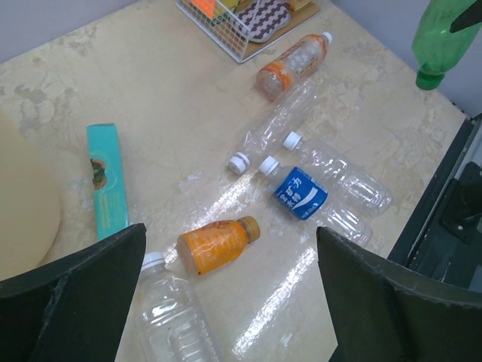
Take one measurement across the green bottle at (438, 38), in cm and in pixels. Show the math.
Physical size ≈ 5.5 cm
Edge pixels: (418, 27), (463, 53)
Size in the image = √((463 − 418)² + (53 − 27)²) = 52 px
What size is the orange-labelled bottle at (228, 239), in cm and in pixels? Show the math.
Physical size ≈ 12.1 cm
Edge pixels: (181, 258), (259, 227)
Size in the image = √((259 − 181)² + (258 − 227)²) = 84 px
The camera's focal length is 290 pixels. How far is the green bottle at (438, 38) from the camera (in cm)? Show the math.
Distance = focal length × physical size / size in the image = 290 × 5.5 / 52 = 30.7 cm
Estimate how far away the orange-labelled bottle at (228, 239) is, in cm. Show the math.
Distance = focal length × physical size / size in the image = 290 × 12.1 / 84 = 41.8 cm
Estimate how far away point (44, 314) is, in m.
0.073
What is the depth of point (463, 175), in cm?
64.0
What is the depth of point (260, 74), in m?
0.555
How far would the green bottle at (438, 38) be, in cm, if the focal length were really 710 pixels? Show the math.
Distance = focal length × physical size / size in the image = 710 × 5.5 / 52 = 75.1 cm
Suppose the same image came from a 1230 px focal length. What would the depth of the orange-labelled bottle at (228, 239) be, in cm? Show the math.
Distance = focal length × physical size / size in the image = 1230 × 12.1 / 84 = 177.2 cm
